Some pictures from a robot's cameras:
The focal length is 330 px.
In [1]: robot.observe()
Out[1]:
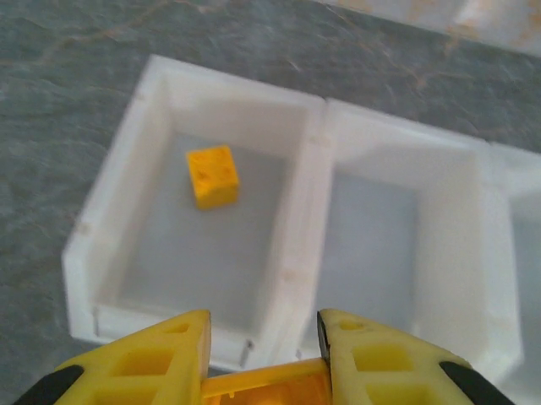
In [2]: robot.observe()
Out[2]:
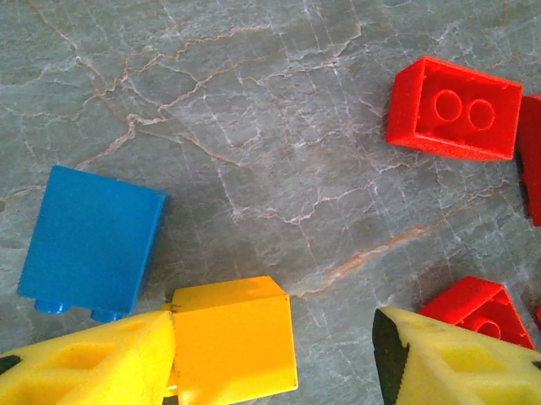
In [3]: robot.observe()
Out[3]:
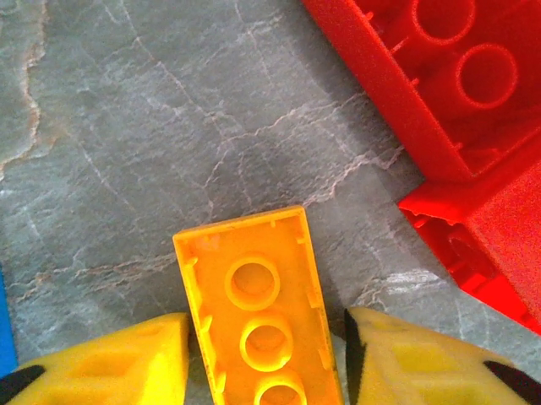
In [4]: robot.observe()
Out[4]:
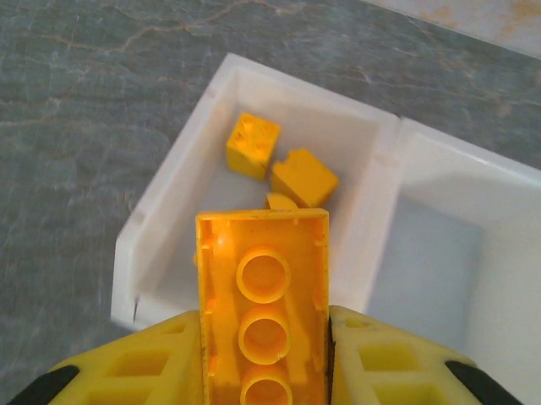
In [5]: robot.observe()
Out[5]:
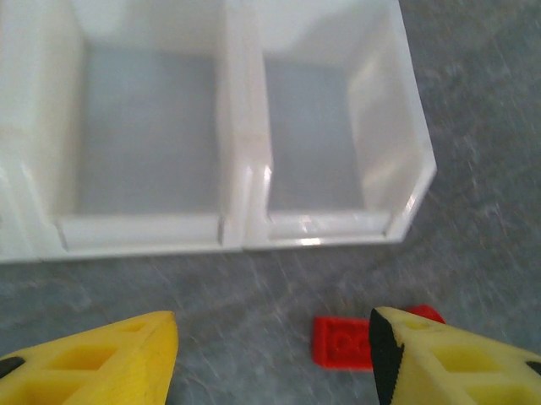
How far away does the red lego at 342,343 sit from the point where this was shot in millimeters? 228
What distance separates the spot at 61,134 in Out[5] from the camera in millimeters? 205
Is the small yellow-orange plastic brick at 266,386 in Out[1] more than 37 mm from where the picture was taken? yes
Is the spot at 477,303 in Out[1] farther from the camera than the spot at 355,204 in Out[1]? no
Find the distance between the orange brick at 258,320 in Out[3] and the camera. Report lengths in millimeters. 82
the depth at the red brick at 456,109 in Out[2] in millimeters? 133
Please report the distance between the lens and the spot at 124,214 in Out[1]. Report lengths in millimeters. 208
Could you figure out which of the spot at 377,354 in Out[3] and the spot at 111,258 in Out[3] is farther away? spot at 111,258 in Out[3]
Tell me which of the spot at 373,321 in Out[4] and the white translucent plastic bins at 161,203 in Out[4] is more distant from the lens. white translucent plastic bins at 161,203 in Out[4]
